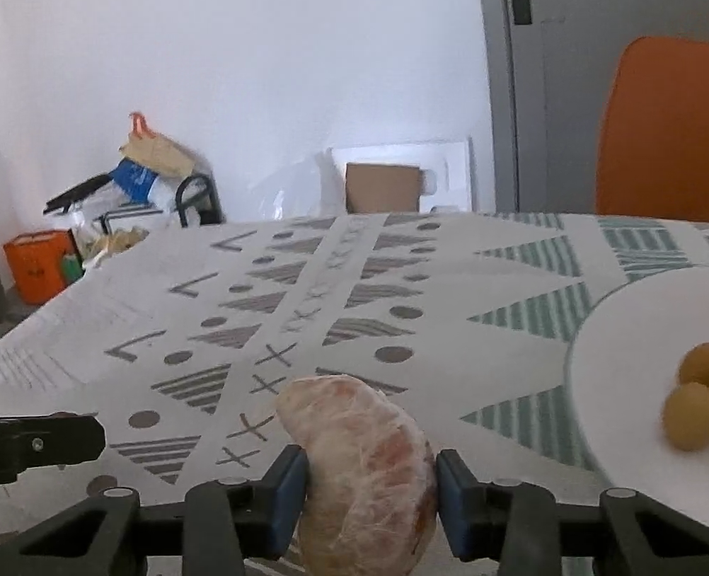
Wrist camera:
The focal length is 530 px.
Query: camera to pixel column 551, row 182 distance pls
[A] 1550 millimetres
[B] 839 millimetres
Result: [A]
Query: Tell me the distance from the camera to pixel column 80, row 441.
[A] 95 millimetres
[B] 717 millimetres
[C] 187 millimetres
[D] 366 millimetres
Result: [C]
Query: In terms of distance to the camera, which is greater: pixel column 548, row 352 or pixel column 581, row 233?
[A] pixel column 548, row 352
[B] pixel column 581, row 233
Result: [B]
Query: Depth-wise, pixel column 554, row 318 or pixel column 231, row 3: which comes first?
[A] pixel column 231, row 3
[B] pixel column 554, row 318
Result: [B]
